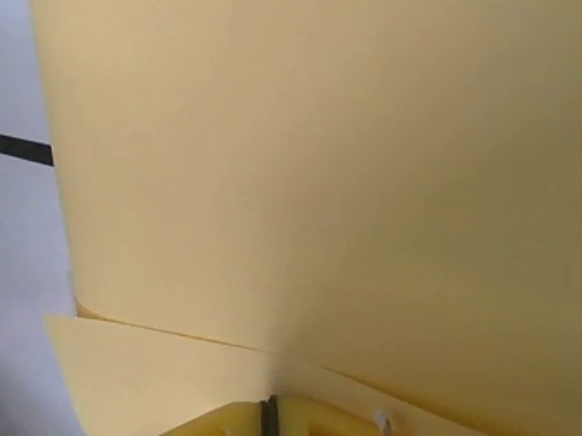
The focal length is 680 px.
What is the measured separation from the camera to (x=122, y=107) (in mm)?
101

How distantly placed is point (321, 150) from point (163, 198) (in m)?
0.032

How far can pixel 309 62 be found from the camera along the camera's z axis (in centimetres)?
7.6

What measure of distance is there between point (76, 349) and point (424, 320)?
0.080 metres

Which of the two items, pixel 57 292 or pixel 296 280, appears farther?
pixel 57 292

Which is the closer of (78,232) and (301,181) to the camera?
(301,181)

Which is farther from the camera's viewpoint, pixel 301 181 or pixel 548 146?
pixel 301 181

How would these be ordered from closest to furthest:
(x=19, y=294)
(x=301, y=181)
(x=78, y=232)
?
(x=301, y=181)
(x=78, y=232)
(x=19, y=294)

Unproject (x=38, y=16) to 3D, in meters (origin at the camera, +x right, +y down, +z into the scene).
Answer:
(-0.042, -0.034, 0.110)

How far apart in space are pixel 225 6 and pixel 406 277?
0.039m

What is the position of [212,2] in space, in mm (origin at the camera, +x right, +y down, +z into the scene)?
(-10, -27, 83)

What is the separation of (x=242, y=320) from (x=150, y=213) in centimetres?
2.2

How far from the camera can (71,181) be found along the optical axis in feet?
0.382

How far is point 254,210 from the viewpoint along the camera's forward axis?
0.088m

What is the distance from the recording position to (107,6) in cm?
9.7

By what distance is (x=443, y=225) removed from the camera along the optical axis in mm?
71

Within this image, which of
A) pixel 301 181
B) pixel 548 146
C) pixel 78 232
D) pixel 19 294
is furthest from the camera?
pixel 19 294

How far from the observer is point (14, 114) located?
0.407ft

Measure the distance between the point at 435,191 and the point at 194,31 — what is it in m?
0.038

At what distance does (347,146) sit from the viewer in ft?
0.250

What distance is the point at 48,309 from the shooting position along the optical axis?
0.136 meters

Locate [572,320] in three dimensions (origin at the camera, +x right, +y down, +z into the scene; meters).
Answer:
(0.026, 0.009, 0.065)
